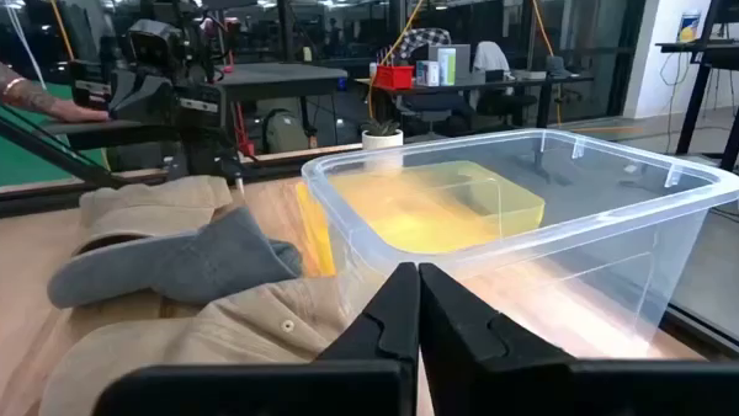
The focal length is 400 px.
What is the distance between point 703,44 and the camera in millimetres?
2466

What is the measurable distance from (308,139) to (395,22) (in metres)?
1.282

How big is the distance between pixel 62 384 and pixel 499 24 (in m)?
4.586

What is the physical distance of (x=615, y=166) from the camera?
332 millimetres

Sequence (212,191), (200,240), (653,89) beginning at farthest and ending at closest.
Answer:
1. (653,89)
2. (212,191)
3. (200,240)

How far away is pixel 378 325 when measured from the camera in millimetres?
68

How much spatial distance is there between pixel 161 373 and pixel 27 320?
0.461 metres

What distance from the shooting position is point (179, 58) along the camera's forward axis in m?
0.530

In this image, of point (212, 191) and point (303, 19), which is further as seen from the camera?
point (303, 19)

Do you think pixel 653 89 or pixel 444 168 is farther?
pixel 653 89

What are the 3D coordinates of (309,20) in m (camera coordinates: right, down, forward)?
(-0.519, -1.643, 3.503)

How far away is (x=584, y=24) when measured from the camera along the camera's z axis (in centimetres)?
457.4

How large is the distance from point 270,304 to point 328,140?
3.315 m

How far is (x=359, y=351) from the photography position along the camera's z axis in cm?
6.0

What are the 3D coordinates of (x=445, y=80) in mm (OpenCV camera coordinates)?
(479, -802, 2494)

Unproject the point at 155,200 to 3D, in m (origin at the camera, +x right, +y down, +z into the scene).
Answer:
(-0.269, -0.010, 0.510)

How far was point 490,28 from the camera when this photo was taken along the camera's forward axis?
13.326ft

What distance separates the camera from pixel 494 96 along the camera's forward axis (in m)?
3.704

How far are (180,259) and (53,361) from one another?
12.4 centimetres

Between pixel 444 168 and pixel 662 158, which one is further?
pixel 444 168

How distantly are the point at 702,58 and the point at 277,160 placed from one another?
3128 millimetres

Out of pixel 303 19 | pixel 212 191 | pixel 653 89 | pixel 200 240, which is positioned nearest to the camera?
pixel 200 240

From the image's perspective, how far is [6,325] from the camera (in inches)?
14.60
